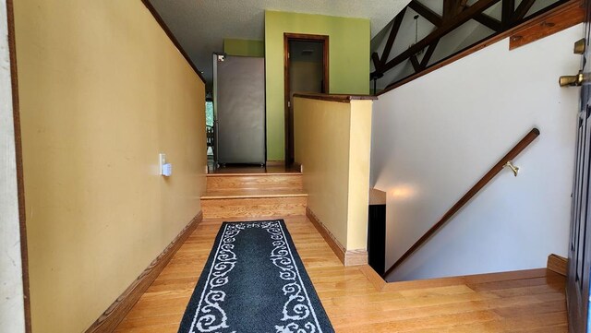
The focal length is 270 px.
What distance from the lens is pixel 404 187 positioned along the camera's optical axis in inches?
119

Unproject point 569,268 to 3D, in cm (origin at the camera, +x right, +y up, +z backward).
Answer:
(131, -49, -129)

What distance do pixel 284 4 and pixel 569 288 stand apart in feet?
13.3

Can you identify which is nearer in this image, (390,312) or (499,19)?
(390,312)

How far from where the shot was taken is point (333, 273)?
5.28 ft

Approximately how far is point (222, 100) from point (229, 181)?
1547mm

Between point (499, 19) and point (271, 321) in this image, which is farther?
point (499, 19)

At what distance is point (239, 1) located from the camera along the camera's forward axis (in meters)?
3.62

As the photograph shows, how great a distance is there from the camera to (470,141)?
2154 millimetres

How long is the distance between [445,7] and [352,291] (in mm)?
4302

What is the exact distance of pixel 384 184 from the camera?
3.43 meters

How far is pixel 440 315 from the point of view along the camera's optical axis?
48.0 inches

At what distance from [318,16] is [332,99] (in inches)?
111

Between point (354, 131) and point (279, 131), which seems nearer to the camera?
point (354, 131)

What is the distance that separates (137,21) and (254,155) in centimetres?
290

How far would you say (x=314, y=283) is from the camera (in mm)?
1492

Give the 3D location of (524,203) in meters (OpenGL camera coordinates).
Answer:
(1.48, -0.24, -1.75)

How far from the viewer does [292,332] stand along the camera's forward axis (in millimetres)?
1110

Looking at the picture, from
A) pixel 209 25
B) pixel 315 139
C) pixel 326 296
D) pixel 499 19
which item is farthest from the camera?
pixel 209 25

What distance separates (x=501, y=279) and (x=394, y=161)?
1819mm

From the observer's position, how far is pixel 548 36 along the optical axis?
161 cm

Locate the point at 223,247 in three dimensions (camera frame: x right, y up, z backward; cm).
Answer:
(-52, -59, -195)

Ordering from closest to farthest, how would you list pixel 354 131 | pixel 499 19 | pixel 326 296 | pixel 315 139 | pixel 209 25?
pixel 326 296 → pixel 354 131 → pixel 315 139 → pixel 499 19 → pixel 209 25
